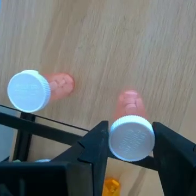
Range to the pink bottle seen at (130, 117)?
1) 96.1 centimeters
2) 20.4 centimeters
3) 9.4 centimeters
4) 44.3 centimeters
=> 3
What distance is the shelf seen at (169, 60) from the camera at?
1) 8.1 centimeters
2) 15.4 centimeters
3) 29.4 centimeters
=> 2
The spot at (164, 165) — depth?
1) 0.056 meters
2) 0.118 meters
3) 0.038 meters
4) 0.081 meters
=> 4
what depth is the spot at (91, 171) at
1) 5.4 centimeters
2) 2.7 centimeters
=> 1
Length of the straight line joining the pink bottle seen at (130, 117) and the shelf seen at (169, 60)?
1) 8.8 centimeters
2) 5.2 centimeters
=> 1
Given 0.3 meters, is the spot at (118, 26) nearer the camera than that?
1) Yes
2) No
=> 1
